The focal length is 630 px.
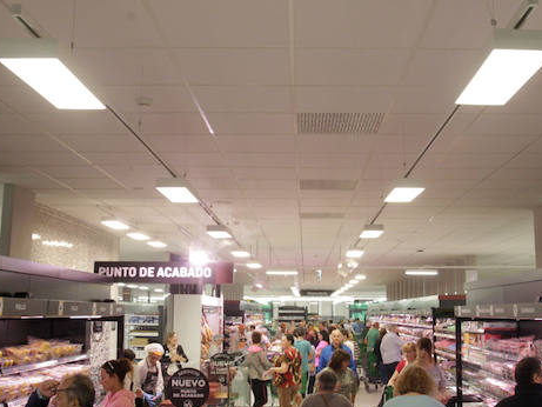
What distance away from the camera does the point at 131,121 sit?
290 inches

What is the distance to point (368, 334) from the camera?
16.9 m

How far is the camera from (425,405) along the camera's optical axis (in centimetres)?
464

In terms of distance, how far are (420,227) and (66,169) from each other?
28.0 feet

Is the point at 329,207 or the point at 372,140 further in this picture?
the point at 329,207

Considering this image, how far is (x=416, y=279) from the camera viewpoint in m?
32.2

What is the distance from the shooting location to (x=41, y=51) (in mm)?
4165

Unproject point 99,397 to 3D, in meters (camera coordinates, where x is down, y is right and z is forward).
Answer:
(2.49, -2.20, 8.22)

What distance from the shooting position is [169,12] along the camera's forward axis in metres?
4.69

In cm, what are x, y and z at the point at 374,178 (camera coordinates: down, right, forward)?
(-40, 165, 999)

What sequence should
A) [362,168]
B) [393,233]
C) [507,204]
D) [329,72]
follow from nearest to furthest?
[329,72] < [362,168] < [507,204] < [393,233]

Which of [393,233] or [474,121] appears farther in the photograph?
[393,233]

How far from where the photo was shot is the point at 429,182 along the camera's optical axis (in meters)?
10.1

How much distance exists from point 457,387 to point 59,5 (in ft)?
21.1

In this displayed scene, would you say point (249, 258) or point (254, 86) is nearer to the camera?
point (254, 86)

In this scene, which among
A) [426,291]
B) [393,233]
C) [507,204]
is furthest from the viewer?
[426,291]

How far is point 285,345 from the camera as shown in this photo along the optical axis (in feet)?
37.1

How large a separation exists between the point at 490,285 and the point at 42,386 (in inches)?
307

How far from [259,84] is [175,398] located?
396 cm

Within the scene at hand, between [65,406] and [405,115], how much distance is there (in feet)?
15.3

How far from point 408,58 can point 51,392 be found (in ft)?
12.6

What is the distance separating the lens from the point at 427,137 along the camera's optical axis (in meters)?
7.66

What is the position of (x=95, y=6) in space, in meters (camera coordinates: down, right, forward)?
(-1.41, -1.25, 4.64)
